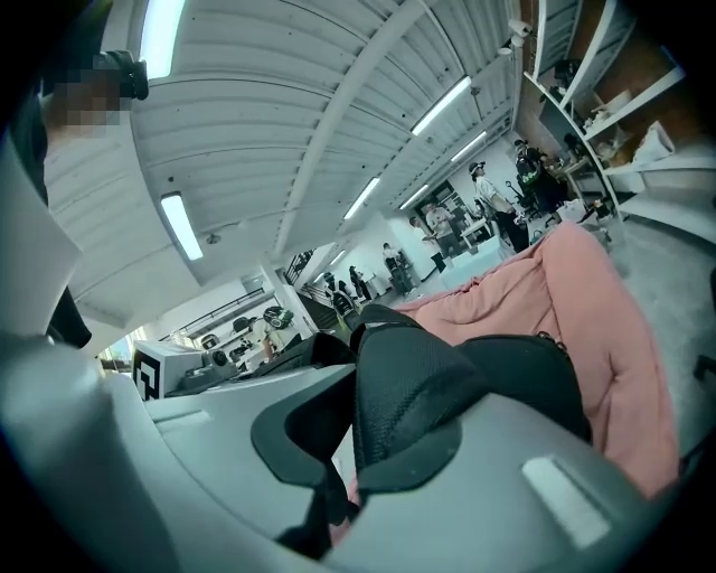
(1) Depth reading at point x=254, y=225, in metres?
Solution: about 2.63 m
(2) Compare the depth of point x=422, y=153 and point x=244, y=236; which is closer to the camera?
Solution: point x=244, y=236
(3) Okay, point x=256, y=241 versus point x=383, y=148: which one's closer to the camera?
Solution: point x=383, y=148
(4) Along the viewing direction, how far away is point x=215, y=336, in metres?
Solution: about 2.38 m
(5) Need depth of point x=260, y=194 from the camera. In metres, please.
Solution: about 2.10 m
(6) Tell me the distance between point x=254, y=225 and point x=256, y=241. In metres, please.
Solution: about 0.53 m
